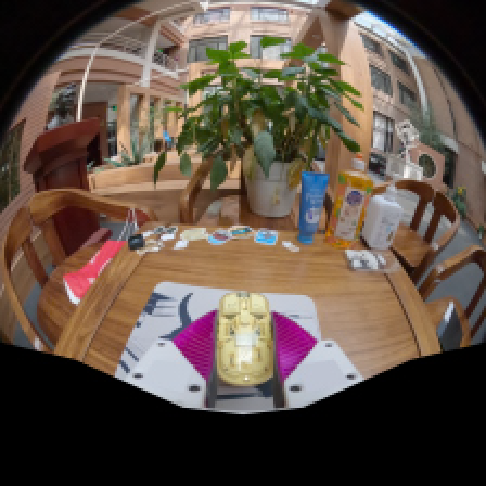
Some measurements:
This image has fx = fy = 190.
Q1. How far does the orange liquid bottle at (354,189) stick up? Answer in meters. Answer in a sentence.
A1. In this pose, the height of the orange liquid bottle at (354,189) is 0.186 m.

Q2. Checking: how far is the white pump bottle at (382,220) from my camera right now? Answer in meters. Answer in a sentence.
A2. The estimated depth of the white pump bottle at (382,220) from the camera is 0.354 m.

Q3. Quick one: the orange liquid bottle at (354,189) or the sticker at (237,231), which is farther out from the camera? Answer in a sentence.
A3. Between the sticker at (237,231) and the orange liquid bottle at (354,189), the one lying at greater depth is the sticker.

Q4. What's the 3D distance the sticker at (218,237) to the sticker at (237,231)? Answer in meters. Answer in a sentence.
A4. The direct distance between the sticker at (218,237) and the sticker at (237,231) works out to 0.054 m.

